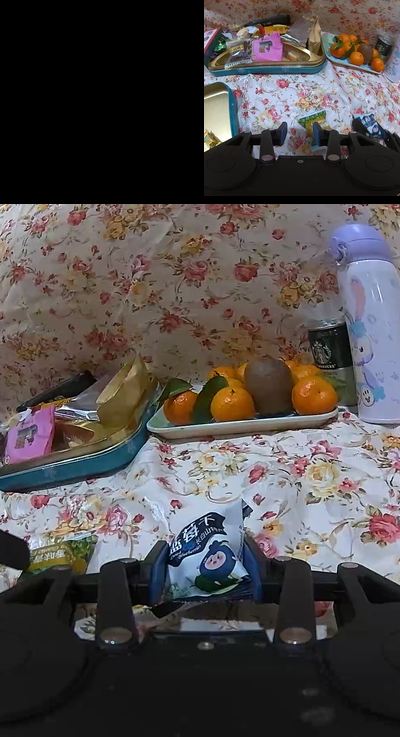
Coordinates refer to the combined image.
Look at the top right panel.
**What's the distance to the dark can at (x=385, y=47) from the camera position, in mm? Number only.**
249

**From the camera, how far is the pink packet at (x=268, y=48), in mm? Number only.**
217

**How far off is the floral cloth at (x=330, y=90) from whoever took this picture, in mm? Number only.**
218

